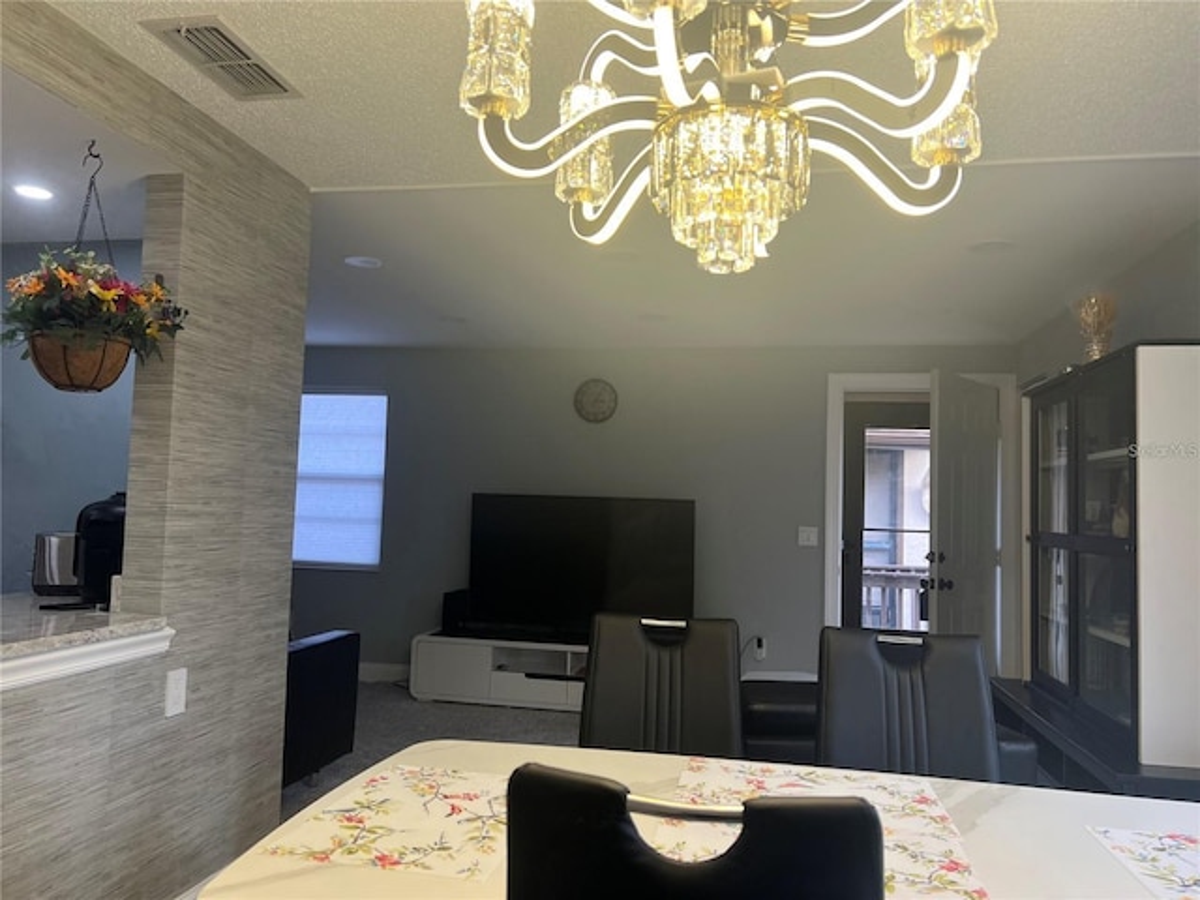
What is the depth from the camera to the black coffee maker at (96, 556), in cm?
236.7
